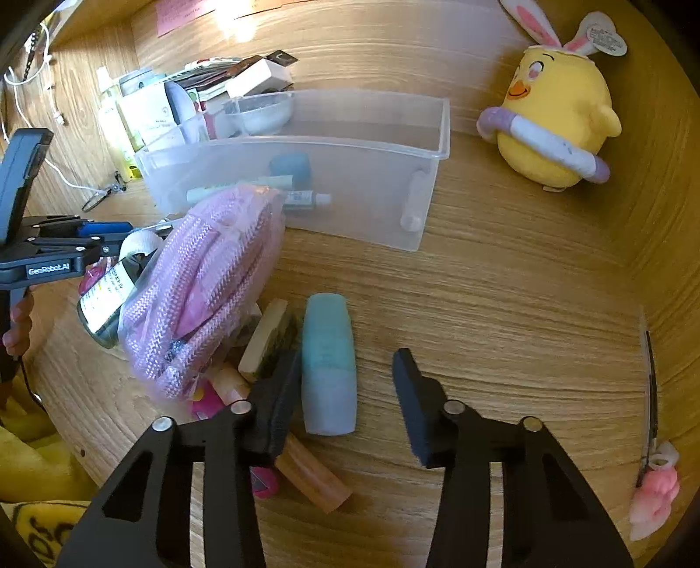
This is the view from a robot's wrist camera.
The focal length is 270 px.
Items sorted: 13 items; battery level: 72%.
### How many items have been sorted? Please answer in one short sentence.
A total of 13 items have been sorted.

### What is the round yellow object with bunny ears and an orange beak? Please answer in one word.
Plushie

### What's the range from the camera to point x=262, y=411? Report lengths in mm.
75 millimeters

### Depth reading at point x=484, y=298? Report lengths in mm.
149 millimeters

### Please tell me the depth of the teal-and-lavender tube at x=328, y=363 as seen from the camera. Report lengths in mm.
112 millimeters

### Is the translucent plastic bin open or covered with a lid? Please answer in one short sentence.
The translucent plastic bin is open.

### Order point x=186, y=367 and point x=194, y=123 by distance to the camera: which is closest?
point x=186, y=367

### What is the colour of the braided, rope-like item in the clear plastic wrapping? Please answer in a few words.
Pinkish purple

